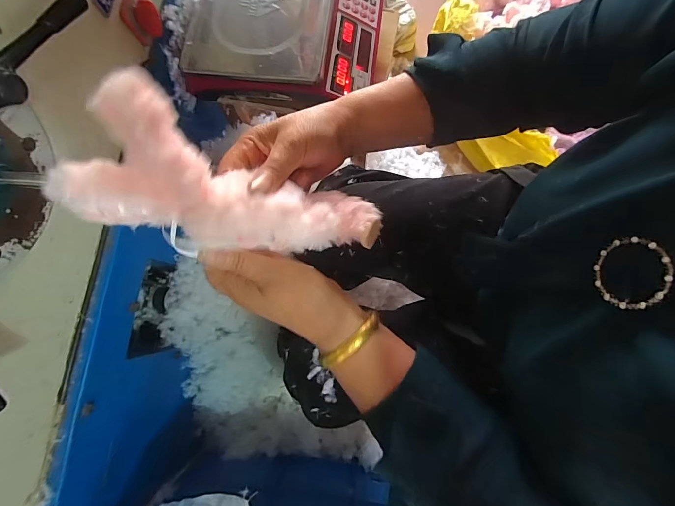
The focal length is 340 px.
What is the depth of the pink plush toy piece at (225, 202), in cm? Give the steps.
Edges: (97, 86), (371, 245)
Actual size ≈ 22.6 cm
Size in the image = √((371 − 97)² + (245 − 86)²) = 317 px
Distance = focal length × actual size / size in the image = 340 × 22.6 / 317 = 24.2 cm
